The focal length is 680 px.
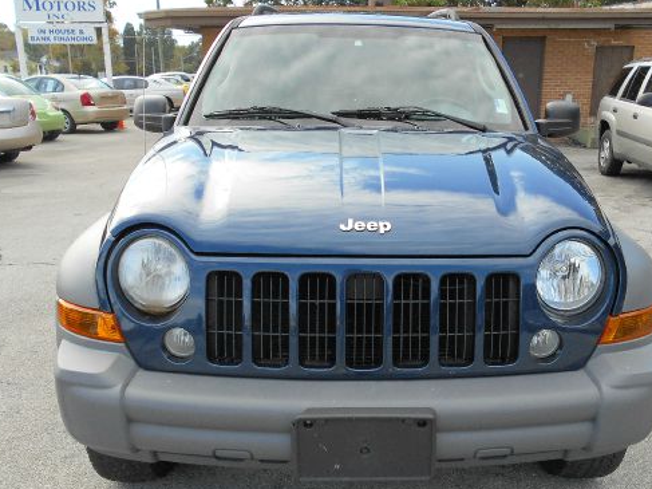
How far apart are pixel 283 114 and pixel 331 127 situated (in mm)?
276

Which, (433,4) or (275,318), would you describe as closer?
(275,318)

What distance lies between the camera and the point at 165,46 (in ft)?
17.2

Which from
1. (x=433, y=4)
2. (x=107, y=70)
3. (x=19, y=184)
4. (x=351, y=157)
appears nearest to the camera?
(x=351, y=157)

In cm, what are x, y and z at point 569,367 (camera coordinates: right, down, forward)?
(76, 39, 207)

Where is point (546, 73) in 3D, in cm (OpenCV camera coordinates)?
(537, -417, 1616)

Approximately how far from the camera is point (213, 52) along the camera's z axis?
11.6 feet

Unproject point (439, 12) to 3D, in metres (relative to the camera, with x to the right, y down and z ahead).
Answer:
(0.76, -1.55, 4.49)

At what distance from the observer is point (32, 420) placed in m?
3.27

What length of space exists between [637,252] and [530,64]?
1511 cm

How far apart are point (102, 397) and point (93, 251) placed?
504mm

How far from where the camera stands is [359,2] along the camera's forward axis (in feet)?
107

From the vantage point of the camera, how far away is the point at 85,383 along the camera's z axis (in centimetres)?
208

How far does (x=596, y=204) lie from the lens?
7.49ft

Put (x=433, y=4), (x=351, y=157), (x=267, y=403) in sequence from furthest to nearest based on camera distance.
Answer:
(x=433, y=4)
(x=351, y=157)
(x=267, y=403)

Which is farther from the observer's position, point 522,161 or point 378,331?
point 522,161

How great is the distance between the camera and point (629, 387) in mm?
2037

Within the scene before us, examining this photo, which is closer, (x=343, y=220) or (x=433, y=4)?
(x=343, y=220)

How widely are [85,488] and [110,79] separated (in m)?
22.9

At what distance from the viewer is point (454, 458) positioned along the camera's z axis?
199 cm

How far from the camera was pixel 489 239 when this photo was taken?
2.03 meters

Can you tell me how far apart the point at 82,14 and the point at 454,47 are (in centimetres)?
2431

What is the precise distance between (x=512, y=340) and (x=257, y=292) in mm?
790
